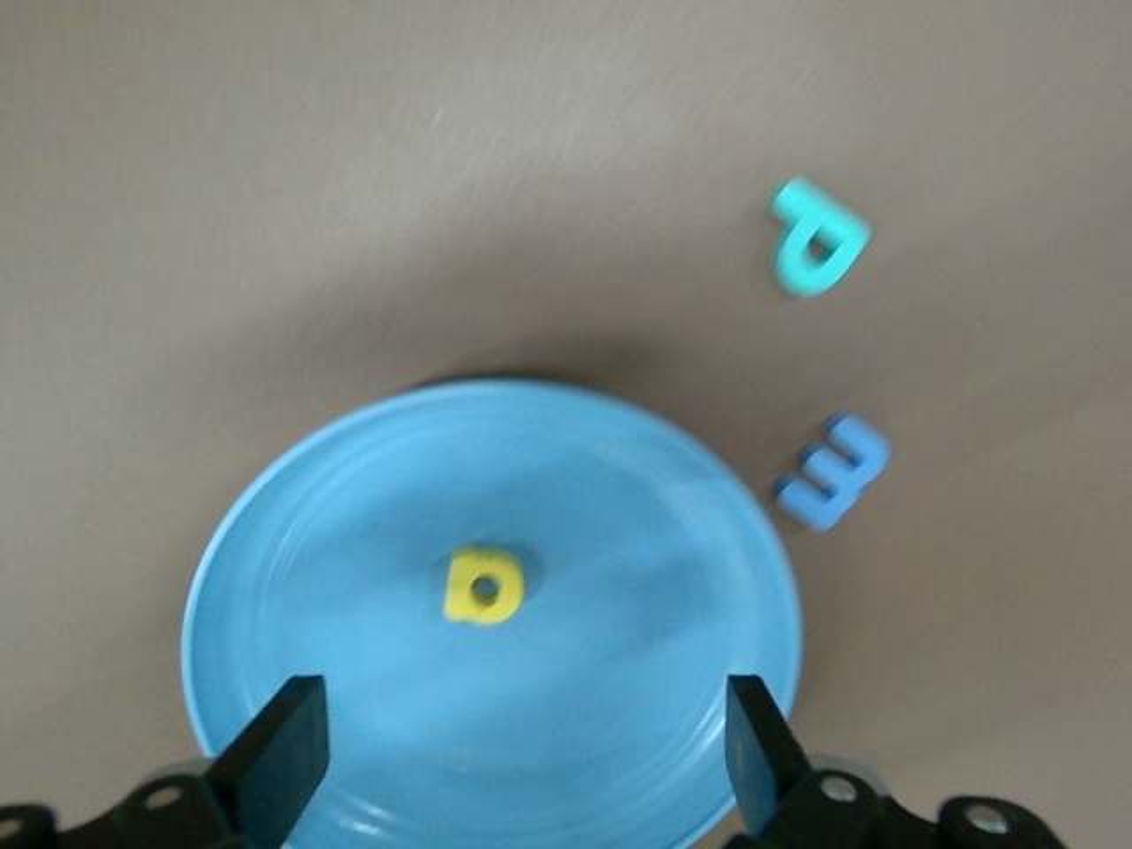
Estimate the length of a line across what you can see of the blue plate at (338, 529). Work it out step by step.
Real size ~ 19.2 cm
Edges: (184, 614), (800, 614)
Size in pixels = 800 - 184 = 616 px
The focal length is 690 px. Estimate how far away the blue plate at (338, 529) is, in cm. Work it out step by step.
Distance = focal length * real size / size in pixels = 690 * 19.2 / 616 = 21.5 cm
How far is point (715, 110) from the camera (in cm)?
20.3
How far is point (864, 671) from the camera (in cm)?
26.1
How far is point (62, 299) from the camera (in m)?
0.203
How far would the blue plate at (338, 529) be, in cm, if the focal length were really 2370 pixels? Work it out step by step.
Distance = focal length * real size / size in pixels = 2370 * 19.2 / 616 = 73.9 cm
